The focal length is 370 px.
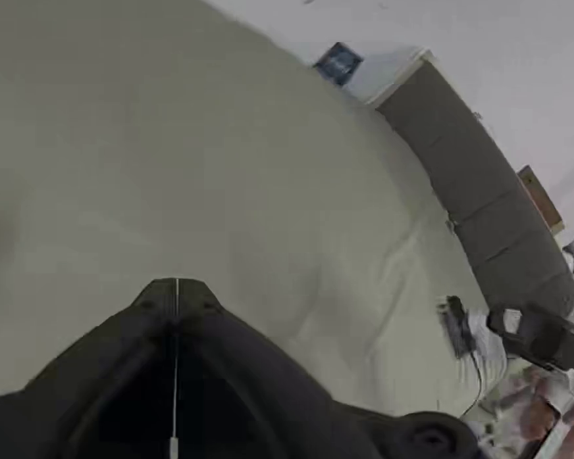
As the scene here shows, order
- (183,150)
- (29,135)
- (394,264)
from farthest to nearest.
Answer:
1. (394,264)
2. (183,150)
3. (29,135)

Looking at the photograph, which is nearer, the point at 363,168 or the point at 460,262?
the point at 363,168

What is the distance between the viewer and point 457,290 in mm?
1020

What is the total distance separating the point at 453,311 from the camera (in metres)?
0.950

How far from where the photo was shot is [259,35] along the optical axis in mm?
1038

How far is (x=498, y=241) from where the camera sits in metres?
1.126

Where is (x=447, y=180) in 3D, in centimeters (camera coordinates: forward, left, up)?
(127.6, -57.8, 14.1)

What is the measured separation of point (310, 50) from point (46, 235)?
3.962 ft

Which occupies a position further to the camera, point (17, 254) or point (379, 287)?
point (379, 287)

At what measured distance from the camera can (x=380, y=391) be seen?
57.2 cm

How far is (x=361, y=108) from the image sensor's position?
4.393 ft

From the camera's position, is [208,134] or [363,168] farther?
[363,168]

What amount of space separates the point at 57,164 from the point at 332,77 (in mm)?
1282

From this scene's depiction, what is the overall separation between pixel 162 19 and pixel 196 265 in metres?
0.563

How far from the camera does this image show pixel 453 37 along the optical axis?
142.9cm

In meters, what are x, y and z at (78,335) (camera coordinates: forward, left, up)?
(0.279, 0.167, -0.100)

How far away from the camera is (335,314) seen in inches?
22.55

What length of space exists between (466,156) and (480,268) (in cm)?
38.7

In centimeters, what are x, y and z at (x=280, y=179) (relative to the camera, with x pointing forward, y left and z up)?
(64.7, 1.0, 8.6)

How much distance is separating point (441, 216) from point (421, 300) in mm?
450

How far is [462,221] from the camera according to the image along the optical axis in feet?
3.984

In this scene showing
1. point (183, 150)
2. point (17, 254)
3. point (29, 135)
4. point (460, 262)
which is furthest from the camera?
point (460, 262)

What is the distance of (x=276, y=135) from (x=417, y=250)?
495mm
